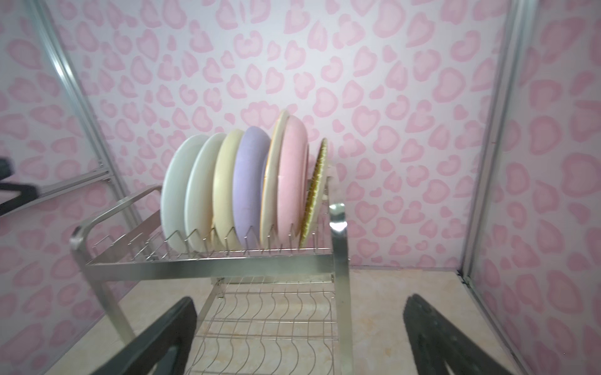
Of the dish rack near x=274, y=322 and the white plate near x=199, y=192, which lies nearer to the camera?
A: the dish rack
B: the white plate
B

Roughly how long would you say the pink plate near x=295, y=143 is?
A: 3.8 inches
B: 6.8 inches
B

